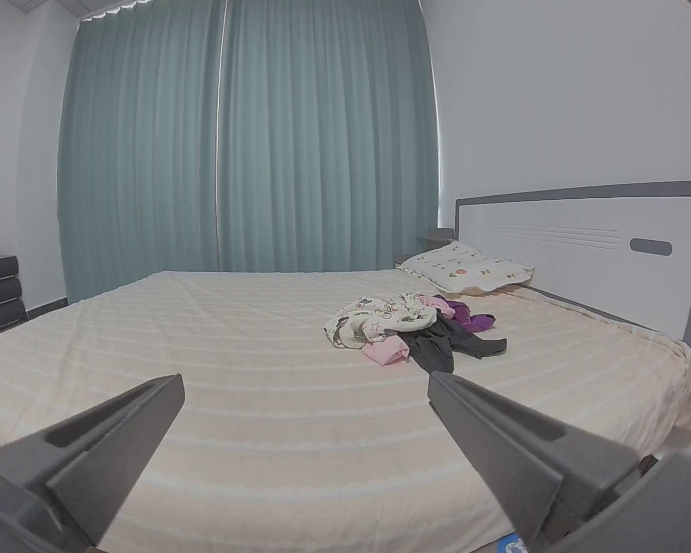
Query: Tell me how far into the scene point 149,233 sits, measured from the camera. Give it in centimetres. Round it. Tell me briefly.
Result: Point 149,233 sits 173 cm from the camera.
Query: Between point 525,141 and point 149,233, what's the distance in centimetres? Round it. Tell me briefly.
Result: As the crow flies, point 525,141 to point 149,233 is 251 cm.
Query: How much more depth does point 216,36 have than point 86,364 in centimetres? Round it. Answer in a sentence.
Result: The depth of point 216,36 minus the depth of point 86,364 comes out to 102 cm.
Query: Looking at this photo, what's the depth of point 435,291 in centimetres? Round it. Tell me briefly.
Result: Point 435,291 has a depth from the camera of 120 cm.
Query: How far is point 86,274 from point 470,364 in centimetres? Round it. Answer in a sentence.
Result: The actual distance between point 86,274 and point 470,364 is close to 278 cm.
